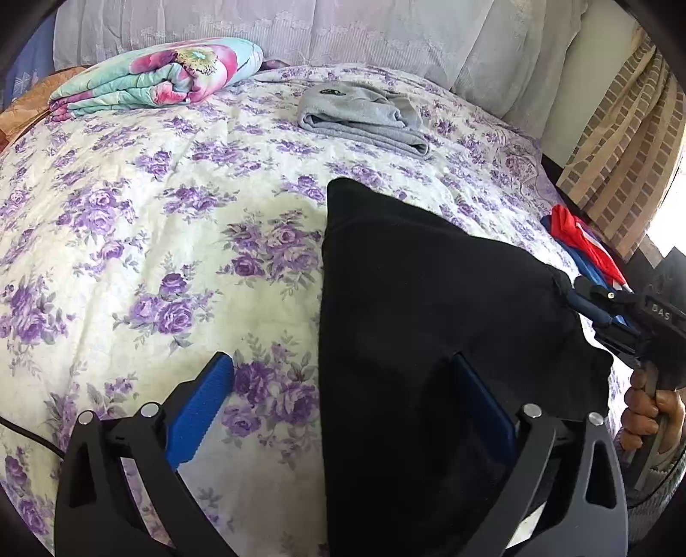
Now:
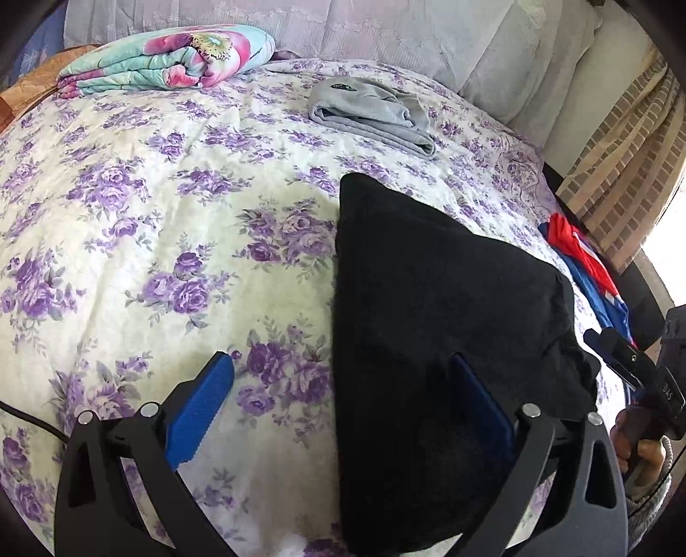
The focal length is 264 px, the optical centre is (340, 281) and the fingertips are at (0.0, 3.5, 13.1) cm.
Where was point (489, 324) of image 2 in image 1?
[489, 326]
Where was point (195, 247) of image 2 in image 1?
[180, 267]
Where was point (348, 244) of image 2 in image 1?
[331, 255]
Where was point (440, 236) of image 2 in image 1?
[434, 239]
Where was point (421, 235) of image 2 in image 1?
[409, 237]
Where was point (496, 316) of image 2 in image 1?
[495, 319]
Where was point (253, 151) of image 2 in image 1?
[240, 164]
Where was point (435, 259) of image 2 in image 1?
[429, 264]
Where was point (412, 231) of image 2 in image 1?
[400, 234]
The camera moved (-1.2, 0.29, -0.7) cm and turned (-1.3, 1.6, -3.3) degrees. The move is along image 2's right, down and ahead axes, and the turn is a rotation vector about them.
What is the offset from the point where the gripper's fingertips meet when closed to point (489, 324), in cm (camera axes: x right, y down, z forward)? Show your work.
Match in image 1: (489, 326)
Lens distortion: too large to triangulate
Depth by eye ≈ 13.9 cm
Right of the camera ≈ 9.0 cm
Down from the camera ≈ 2.6 cm
From the fingertips = (right, down, depth) - fingertips = (9.0, 2.6, 13.9) - (0.0, 3.5, 13.1) = (9.0, -0.9, 0.8) cm
Between the fingers? no
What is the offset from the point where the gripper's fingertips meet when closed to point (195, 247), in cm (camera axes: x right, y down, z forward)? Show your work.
Match in image 1: (180, 267)
Lens distortion: too large to triangulate
Depth by eye ≈ 14.0 cm
Right of the camera ≈ -8.6 cm
Down from the camera ≈ -2.0 cm
From the fingertips = (right, down, depth) - fingertips = (-8.6, -2.0, 14.0) - (0.0, 3.5, 13.1) = (-8.6, -5.5, 0.9) cm
Between the fingers? no
